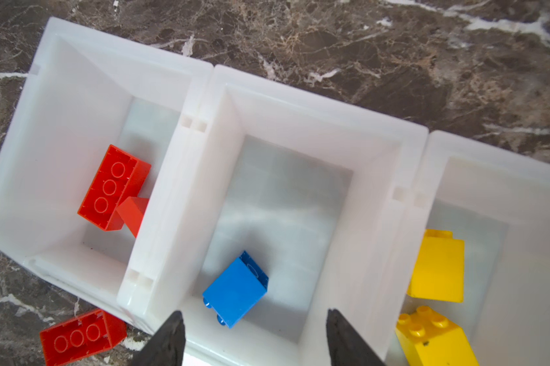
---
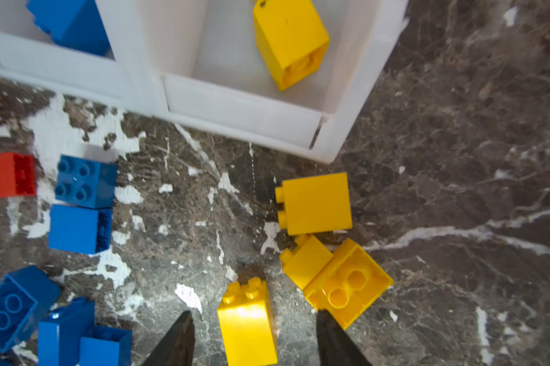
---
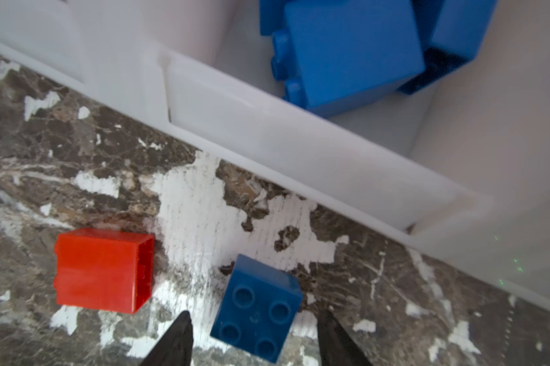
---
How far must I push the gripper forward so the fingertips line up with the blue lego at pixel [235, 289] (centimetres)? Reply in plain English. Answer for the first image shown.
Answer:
About 5.4 centimeters, forward only.
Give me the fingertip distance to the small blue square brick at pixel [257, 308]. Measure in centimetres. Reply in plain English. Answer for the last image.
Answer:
About 0.6 centimeters.
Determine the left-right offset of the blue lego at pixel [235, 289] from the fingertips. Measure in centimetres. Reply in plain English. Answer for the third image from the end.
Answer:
1.2 centimeters to the left, roughly.
